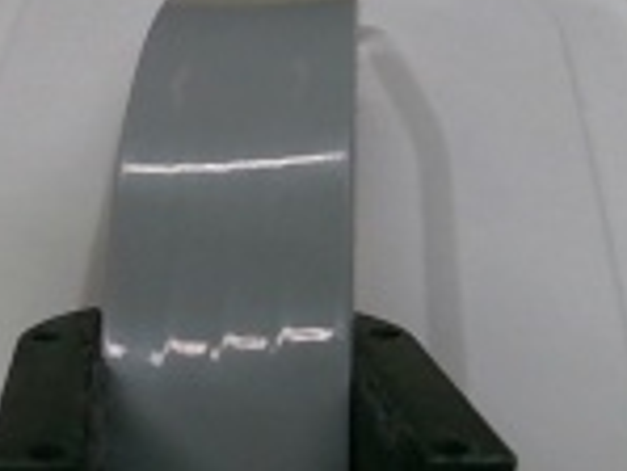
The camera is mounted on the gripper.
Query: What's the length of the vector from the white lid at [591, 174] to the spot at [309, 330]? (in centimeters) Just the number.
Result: 12
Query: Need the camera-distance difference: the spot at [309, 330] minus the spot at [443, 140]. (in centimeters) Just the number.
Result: -10
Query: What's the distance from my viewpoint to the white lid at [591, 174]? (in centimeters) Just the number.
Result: 19
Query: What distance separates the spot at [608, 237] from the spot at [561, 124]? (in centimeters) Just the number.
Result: 3
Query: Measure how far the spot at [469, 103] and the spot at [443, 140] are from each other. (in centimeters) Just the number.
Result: 1
